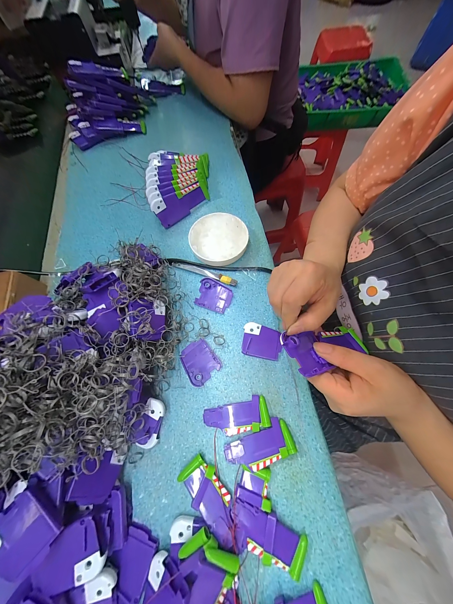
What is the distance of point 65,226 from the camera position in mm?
406

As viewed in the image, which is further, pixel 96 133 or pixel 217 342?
pixel 96 133

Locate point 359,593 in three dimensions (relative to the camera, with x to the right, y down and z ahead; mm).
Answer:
(146, 322, 215)

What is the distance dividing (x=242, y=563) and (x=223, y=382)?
0.638ft

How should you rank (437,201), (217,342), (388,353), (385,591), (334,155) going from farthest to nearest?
(334,155) → (385,591) → (217,342) → (388,353) → (437,201)

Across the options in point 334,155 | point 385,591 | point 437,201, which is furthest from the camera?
point 334,155

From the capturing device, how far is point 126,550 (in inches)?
8.96

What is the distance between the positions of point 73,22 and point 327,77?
3.402ft

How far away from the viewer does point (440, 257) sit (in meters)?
0.173

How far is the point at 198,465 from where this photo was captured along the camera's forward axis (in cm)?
25.4

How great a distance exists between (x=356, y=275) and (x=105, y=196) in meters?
0.509

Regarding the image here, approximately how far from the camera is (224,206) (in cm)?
41.0

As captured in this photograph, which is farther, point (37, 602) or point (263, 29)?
point (263, 29)

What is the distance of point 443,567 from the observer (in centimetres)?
45.1

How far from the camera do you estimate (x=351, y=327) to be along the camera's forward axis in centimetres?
28.3

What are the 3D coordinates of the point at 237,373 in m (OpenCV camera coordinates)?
(0.017, 0.110, 0.300)

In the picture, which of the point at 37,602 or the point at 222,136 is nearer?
the point at 37,602

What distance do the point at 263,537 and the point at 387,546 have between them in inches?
22.65

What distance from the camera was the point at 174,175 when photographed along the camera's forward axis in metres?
0.396

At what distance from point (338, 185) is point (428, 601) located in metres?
0.952

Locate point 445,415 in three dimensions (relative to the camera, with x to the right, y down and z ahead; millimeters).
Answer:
(219, 114, 195)

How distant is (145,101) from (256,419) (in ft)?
2.632

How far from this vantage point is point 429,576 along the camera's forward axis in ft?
1.494
